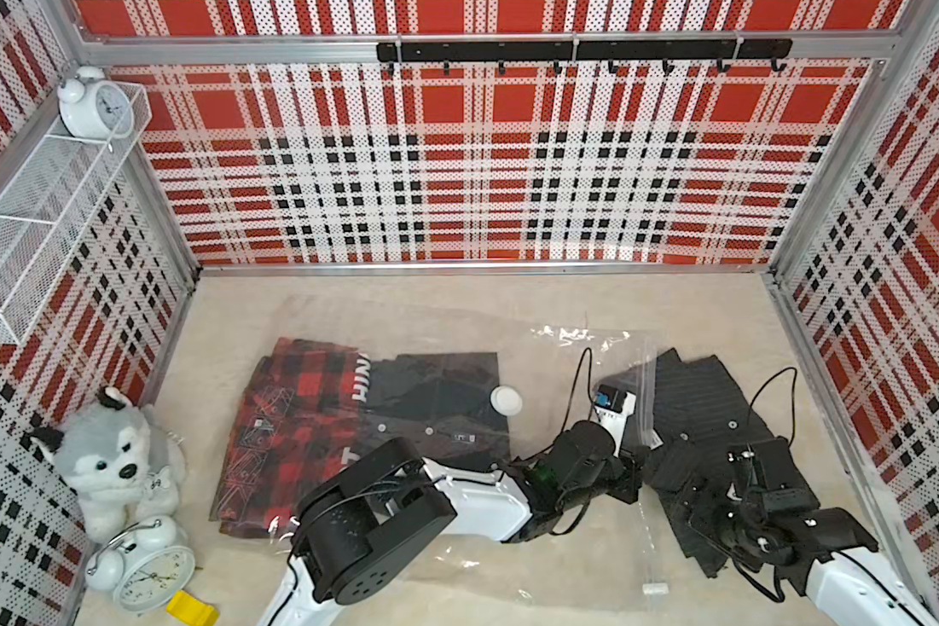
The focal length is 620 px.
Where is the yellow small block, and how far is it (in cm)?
(203, 617), 80.8 cm
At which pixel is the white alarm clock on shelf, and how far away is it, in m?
(90, 105), 0.810 m
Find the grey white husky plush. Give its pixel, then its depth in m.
(122, 467), 0.784 m
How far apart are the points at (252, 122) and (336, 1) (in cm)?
25.7
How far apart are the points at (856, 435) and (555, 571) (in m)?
0.59
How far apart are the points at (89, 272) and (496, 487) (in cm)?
72.5
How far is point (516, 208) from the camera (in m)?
1.21
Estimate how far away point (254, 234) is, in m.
1.22
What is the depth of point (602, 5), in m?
0.89
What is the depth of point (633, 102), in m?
1.02
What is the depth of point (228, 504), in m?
0.89
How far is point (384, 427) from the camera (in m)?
0.98
